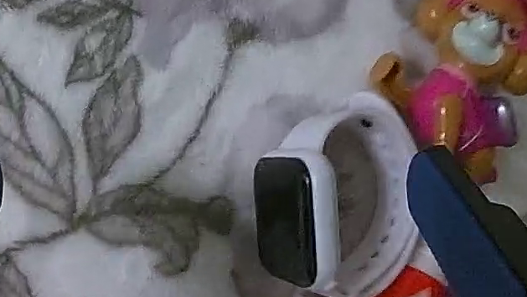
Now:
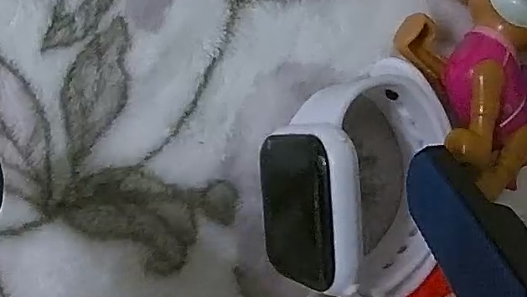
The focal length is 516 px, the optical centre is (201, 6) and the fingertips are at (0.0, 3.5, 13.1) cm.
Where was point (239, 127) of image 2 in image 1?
[235, 151]
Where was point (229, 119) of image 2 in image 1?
[226, 144]
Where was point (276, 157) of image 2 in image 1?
[266, 176]
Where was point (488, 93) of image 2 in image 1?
[449, 122]
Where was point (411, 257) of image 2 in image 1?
[383, 260]
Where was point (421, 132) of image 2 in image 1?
[392, 154]
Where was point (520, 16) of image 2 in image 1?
[479, 55]
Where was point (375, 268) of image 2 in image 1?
[351, 270]
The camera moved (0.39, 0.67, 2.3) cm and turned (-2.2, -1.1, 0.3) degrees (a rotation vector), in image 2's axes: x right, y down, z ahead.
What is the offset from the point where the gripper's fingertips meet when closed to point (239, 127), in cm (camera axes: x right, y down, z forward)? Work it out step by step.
In image 1: (235, 151)
Lens distortion: small
Corrected for the turn = (235, 151) rotated by (2.2, 1.1, -0.3) degrees = (245, 130)
Shift in x = 245 - 239 = 6 px, too small to triangulate
Estimated depth: about 13.1 cm
Right of the camera = (x - centre x) * depth / focal length = (239 - 201) * 13.1 / 516 = 1.0 cm
Down from the camera = (y - centre y) * depth / focal length = (127 - 6) * 13.1 / 516 = 3.1 cm
From the fingertips = (right, down, depth) - fingertips = (1.0, 3.1, 13.1) - (0.0, 3.5, 13.1) = (1.0, -0.4, 0.0) cm
Is that point where the fingertips would close? yes
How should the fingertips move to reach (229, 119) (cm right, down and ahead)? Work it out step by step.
In image 1: (226, 144)
Lens distortion: small
Corrected for the turn = (226, 144) rotated by (2.2, 1.1, -0.3) degrees = (236, 123)
Shift in x = 236 - 229 = 7 px, too small to triangulate
Estimated depth: about 13.2 cm
Right of the camera = (x - centre x) * depth / focal length = (229 - 201) * 13.2 / 516 = 0.7 cm
Down from the camera = (y - centre y) * depth / focal length = (119 - 6) * 13.2 / 516 = 2.9 cm
From the fingertips = (right, down, depth) - fingertips = (0.7, 2.9, 13.2) - (0.0, 3.5, 13.1) = (0.7, -0.6, 0.1) cm
Is that point where the fingertips would close? yes
